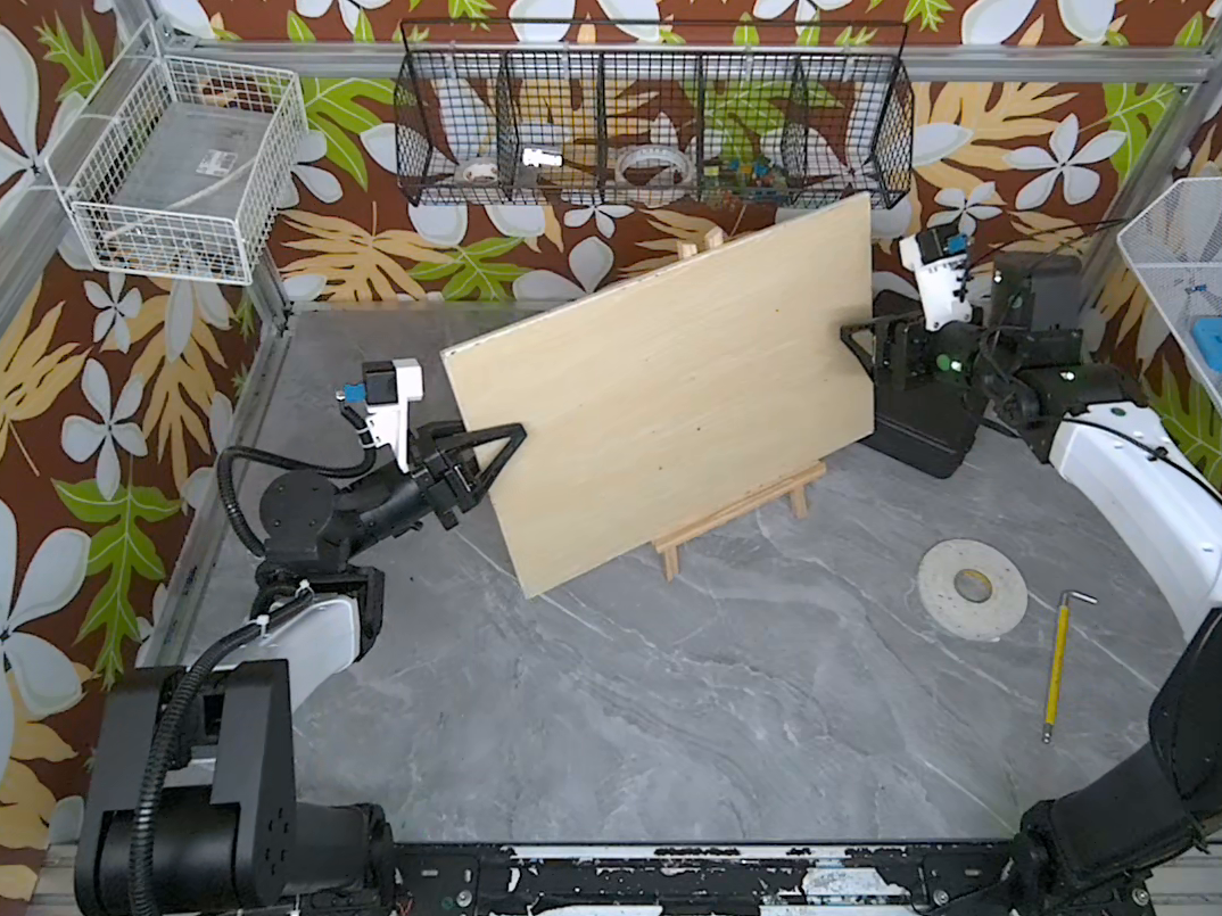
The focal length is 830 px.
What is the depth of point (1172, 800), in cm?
51.8
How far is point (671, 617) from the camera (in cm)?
93.7
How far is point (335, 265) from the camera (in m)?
1.219
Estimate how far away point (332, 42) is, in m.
0.950
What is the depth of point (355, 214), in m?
1.143
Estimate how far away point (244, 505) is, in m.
1.020
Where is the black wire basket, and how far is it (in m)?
(607, 109), 0.986 m
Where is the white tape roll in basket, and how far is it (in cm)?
(650, 164), 100.0 cm
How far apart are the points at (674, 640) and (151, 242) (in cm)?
66.2
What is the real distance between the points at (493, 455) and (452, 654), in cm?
28.1
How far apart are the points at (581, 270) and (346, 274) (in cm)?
34.7
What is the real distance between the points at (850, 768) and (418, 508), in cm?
50.1
